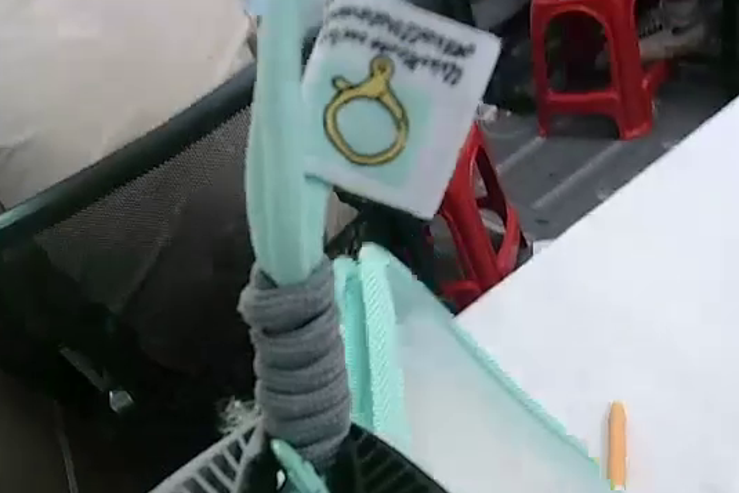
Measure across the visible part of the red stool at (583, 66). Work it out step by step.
Real span ≈ 39.7 cm
Opposite edges: (533, 66), (666, 66)
Span in the image = 666 − 533 = 133 px
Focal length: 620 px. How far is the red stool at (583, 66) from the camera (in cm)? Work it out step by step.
Distance from the camera = focal length × real span ÷ span in the image = 620 × 39.7 ÷ 133 = 185.1 cm
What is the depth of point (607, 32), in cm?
171.2
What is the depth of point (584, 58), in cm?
193.7
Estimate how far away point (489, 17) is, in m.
2.334
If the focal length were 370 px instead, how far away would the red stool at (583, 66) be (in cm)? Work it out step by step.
Distance from the camera = focal length × real span ÷ span in the image = 370 × 39.7 ÷ 133 = 110.4 cm
